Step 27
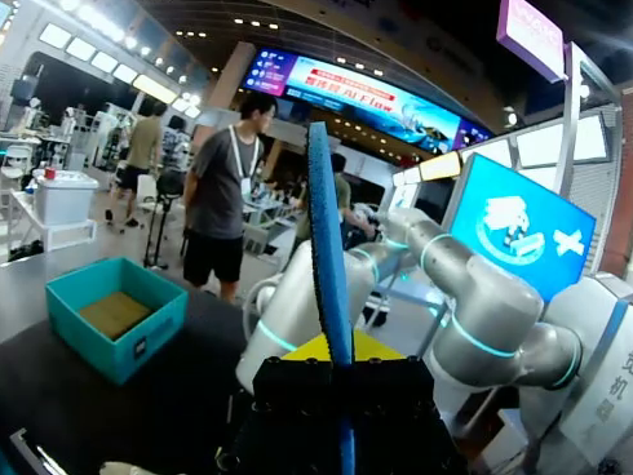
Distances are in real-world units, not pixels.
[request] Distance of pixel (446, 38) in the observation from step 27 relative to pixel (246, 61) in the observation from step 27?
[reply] 5.01 m
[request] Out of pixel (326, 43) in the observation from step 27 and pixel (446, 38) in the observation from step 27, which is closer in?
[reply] pixel (446, 38) in the observation from step 27
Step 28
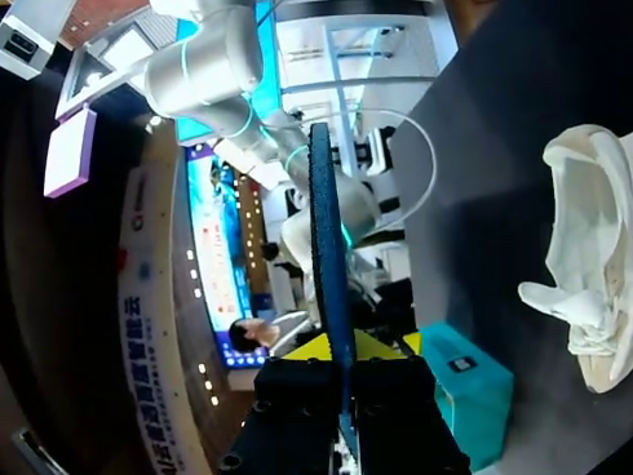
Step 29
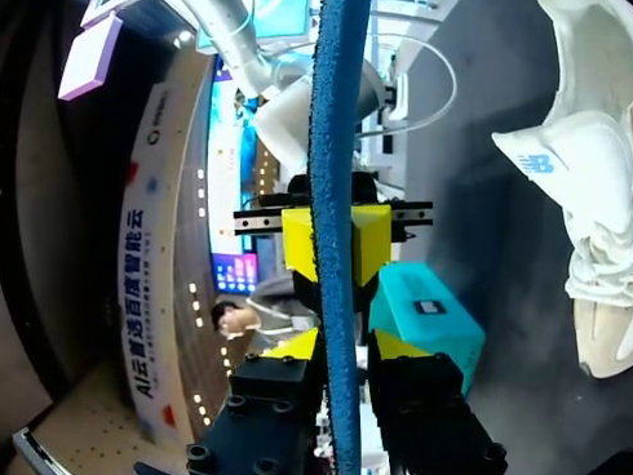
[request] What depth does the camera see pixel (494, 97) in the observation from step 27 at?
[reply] 4.35 m
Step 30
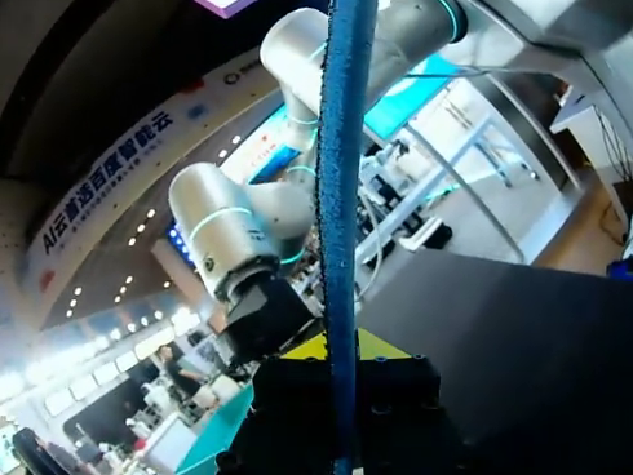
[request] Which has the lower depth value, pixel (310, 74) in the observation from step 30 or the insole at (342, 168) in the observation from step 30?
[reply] the insole at (342, 168) in the observation from step 30
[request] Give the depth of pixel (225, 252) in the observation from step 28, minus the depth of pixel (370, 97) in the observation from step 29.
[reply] 6.40 m
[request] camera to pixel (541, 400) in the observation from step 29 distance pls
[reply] 0.19 m
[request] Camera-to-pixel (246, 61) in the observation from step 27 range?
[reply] 6.03 m
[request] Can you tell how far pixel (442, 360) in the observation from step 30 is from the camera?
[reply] 0.39 m
